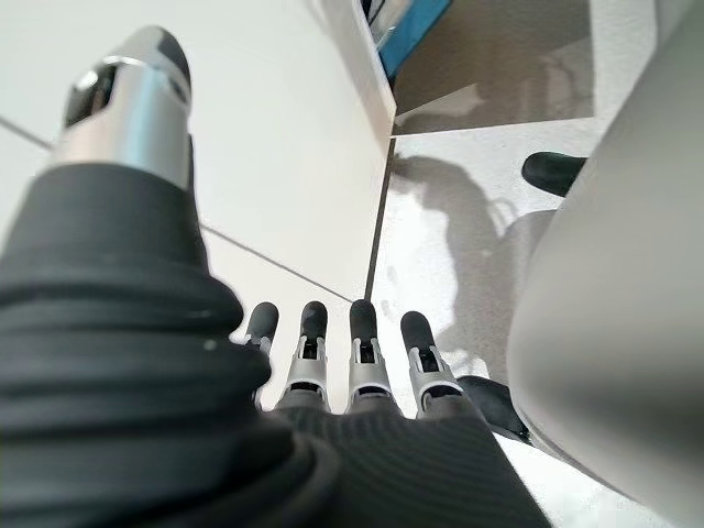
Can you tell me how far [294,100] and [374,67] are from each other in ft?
0.762

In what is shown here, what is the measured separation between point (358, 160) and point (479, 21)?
1.528ft

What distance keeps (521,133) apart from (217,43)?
20.53 inches

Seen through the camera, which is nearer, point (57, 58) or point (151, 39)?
point (151, 39)

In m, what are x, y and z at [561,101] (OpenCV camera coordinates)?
(0.387, -0.240, 0.578)

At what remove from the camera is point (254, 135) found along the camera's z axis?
293 mm

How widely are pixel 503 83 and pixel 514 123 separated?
0.091 meters

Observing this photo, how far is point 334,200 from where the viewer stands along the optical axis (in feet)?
1.380

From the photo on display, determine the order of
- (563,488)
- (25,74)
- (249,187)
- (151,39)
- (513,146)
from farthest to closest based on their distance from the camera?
(513,146)
(563,488)
(249,187)
(25,74)
(151,39)

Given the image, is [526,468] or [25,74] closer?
[25,74]

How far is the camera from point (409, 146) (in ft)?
2.088

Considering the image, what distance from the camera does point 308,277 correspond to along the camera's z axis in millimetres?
374

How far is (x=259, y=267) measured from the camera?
30.2 cm

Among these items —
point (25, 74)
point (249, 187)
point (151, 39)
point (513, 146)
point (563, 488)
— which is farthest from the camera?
point (513, 146)

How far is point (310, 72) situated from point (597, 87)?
504 millimetres

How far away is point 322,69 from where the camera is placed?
38.5cm

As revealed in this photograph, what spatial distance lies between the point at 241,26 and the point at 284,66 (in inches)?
2.28

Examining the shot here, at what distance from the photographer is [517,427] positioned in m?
0.450

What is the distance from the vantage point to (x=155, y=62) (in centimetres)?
7.3

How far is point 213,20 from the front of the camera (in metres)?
0.251

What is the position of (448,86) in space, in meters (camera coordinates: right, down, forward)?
(0.230, -0.305, 0.659)

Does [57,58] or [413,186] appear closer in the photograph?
[57,58]

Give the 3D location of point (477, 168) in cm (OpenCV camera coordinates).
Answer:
(25.4, -13.1, 58.4)
